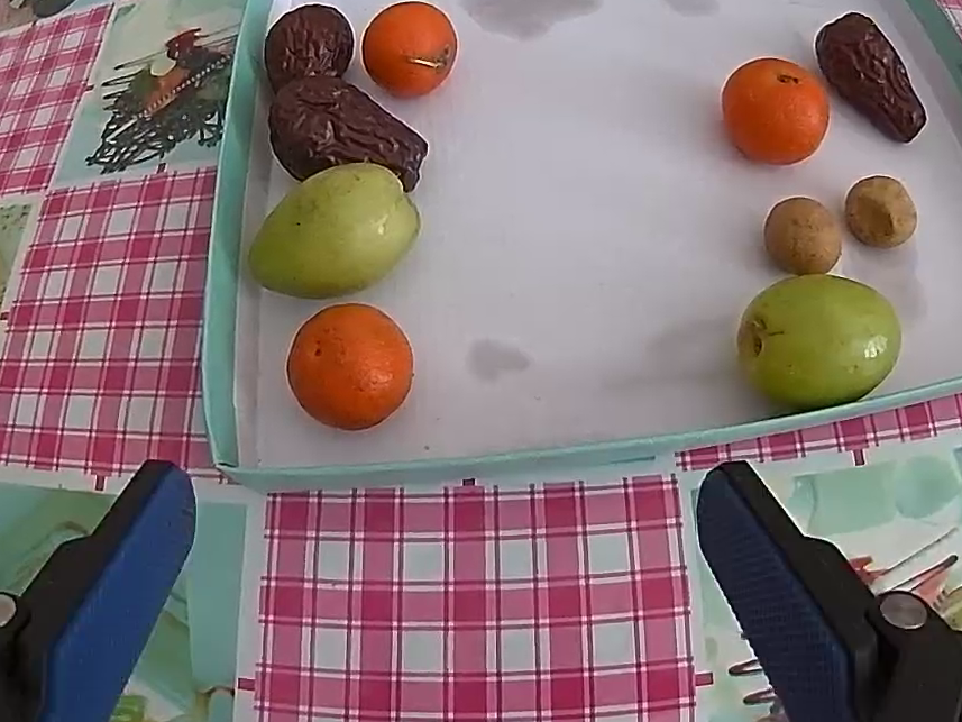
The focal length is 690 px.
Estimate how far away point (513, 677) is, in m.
0.162
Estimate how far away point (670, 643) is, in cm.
16.1
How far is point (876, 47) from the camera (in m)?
0.211
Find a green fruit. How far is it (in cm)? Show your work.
Position in the image: (347, 221)
Endpoints: (261, 283), (402, 189)
Size in pixels = √((402 - 261)² + (283 - 189)²) = 169 px
Physical size ≈ 5.1 cm
Depth = focal length × physical size / size in pixels = 690 × 5.1 / 169 = 20.8 cm
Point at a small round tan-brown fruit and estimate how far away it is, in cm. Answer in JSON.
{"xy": [803, 236], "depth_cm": 19.1}
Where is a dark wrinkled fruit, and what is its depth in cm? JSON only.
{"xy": [859, 58], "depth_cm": 21.5}
